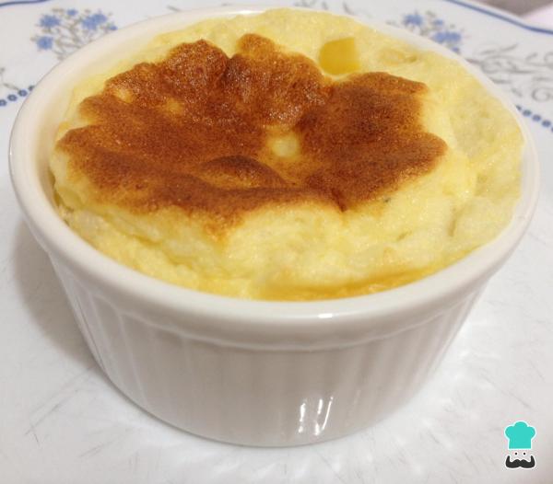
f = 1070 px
The camera is separated from the ceramic ramekin rim at pixel column 241, row 307 by 6.8 inches.
The camera is separated from the white ramekin at pixel column 238, row 335 by 6.9 inches.
The camera is separated from the point at column 500, row 233 by 7.4 inches.
The camera is separated from the point at column 381, row 234 by 7.5 inches.
The camera is separated from the point at column 492, row 231 by 7.4 inches.
The camera is separated from the point at column 149, row 332 by 7.2 inches.
The white ramekin at pixel column 238, row 335 and the ceramic ramekin rim at pixel column 241, row 307 sit about 0.2 inches from each other.
From the point at column 500, row 233 to the point at column 381, row 234 it is 0.8 inches.
